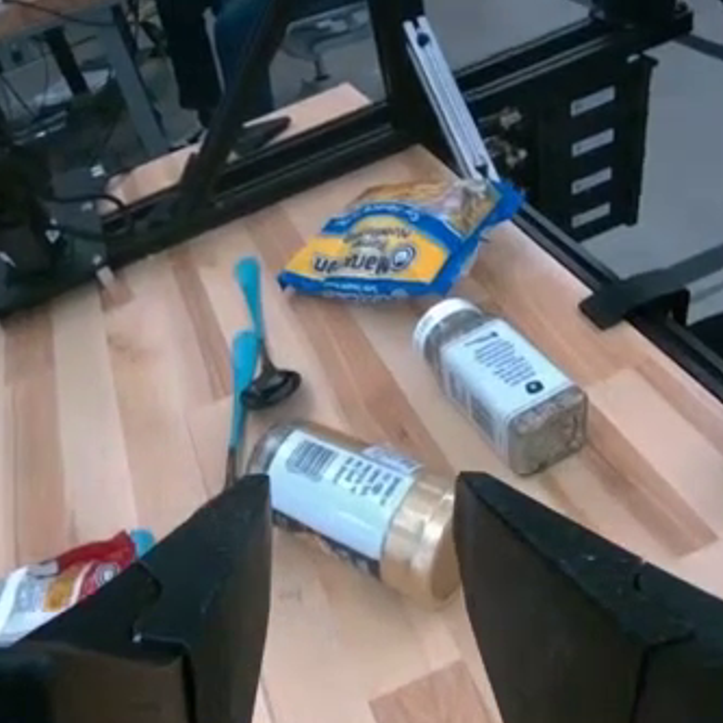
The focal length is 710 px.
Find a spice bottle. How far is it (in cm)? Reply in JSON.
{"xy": [513, 391], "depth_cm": 36.1}
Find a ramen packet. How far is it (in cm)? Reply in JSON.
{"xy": [394, 250], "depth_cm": 47.0}
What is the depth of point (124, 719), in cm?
4.3
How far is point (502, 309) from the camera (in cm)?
46.7
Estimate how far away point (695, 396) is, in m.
0.38
